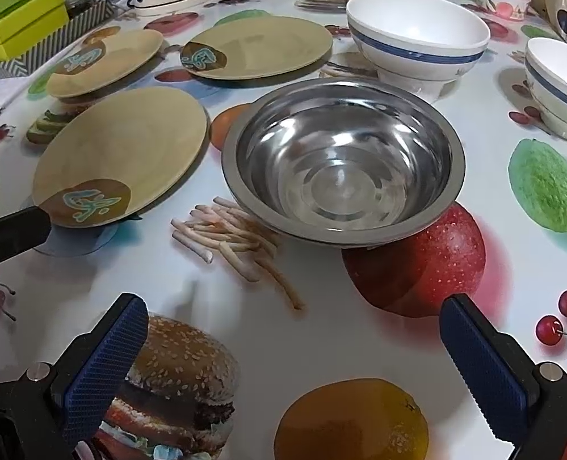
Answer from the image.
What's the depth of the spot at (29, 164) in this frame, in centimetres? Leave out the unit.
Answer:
26.0
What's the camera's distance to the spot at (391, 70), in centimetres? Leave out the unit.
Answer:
21.6
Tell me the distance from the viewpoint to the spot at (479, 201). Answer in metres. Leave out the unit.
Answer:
0.195
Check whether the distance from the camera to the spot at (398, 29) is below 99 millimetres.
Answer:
no
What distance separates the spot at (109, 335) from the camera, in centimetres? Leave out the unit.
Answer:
8.4
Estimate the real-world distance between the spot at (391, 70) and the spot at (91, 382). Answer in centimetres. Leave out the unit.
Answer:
24.1
